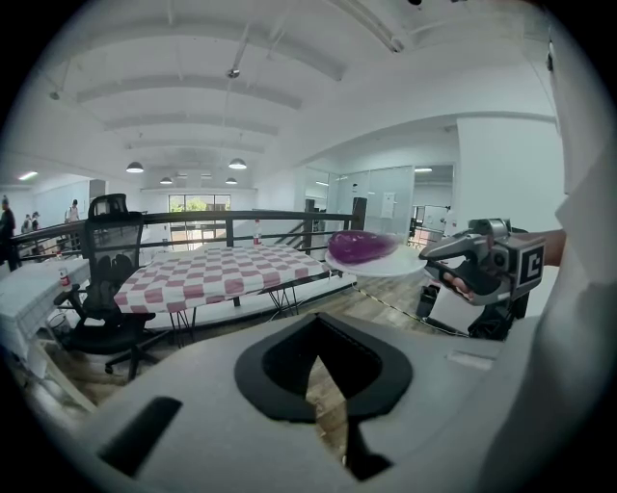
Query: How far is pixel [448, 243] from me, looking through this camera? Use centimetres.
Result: 17.9 centimetres
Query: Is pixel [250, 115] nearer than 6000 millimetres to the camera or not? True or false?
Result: true
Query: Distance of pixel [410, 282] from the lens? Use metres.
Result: 2.326 metres
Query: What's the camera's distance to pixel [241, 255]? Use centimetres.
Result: 94.9 centimetres
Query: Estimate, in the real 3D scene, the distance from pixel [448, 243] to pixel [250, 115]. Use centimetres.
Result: 498.6 centimetres
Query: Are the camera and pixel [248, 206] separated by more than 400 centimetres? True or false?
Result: true
